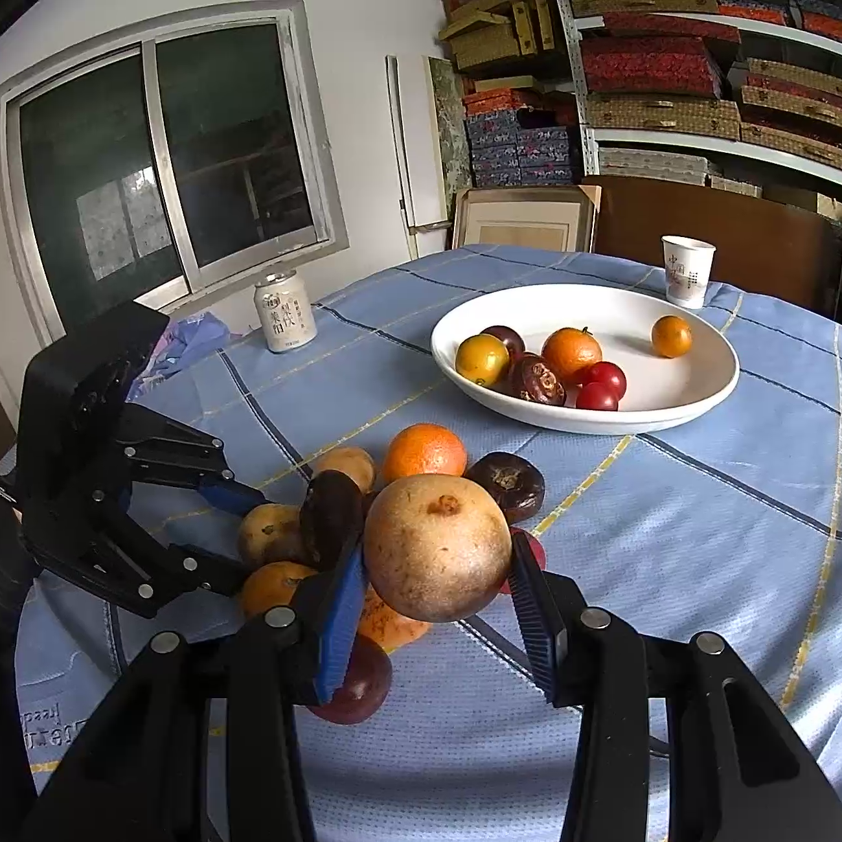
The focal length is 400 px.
If a tool sweeps the round brown fruit near 435,545 rightward in the camera image, does the round brown fruit near 435,545 get closer to the can near 280,296? -> No
If this scene were split into depth-ordered layers for compositing, would the layer for the can near 280,296 sit below the layer for the red tomato near 597,396? -> Yes
If this image were split down the middle into two tiles, which tile would lack the red tomato near 597,396, right or left? -> Left
Using a depth slice that isolates whichever of the orange near 424,448 and the round brown fruit near 435,545 is nearer, would the slice exclude the round brown fruit near 435,545? -> No
If a photographer sorted just the red tomato near 597,396 and the can near 280,296 into near and far layers, would the can near 280,296 go in the foreground or the background? -> The background
Which side of the can near 280,296, right or left, should a spoon go if it must sit between the can near 280,296 and the red tomato near 597,396 in the picture? -> Right
